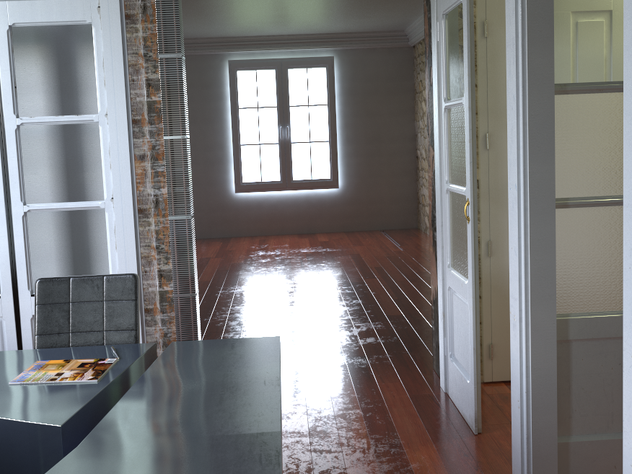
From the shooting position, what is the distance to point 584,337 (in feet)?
8.27

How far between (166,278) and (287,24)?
6068mm

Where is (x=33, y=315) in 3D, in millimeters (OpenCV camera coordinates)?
(-1437, 399, 3257)

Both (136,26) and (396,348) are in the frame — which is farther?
(396,348)

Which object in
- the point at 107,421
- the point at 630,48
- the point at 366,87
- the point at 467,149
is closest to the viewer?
the point at 630,48

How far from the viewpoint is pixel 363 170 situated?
9803 millimetres

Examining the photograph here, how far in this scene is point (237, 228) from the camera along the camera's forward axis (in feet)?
32.2

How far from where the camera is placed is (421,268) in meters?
6.98

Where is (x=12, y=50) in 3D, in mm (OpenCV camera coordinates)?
(-1488, -912, 3057)

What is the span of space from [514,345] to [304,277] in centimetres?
439

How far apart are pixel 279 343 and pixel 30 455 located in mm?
953

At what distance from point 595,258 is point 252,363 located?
137 centimetres

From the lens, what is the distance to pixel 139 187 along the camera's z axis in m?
3.17

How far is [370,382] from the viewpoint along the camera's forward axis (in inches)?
152

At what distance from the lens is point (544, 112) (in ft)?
7.50

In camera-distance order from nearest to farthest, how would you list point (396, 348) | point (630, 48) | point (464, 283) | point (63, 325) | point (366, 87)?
point (630, 48) < point (63, 325) < point (464, 283) < point (396, 348) < point (366, 87)

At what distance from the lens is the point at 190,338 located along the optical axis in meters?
3.27

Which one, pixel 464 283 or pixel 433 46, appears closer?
pixel 464 283

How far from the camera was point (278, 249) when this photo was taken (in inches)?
338

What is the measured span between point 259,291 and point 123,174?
323 centimetres

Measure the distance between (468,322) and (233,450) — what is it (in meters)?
1.78

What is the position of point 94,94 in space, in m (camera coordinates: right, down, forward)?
(-1.22, -0.78, 3.44)

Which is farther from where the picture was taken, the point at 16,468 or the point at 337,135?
the point at 337,135
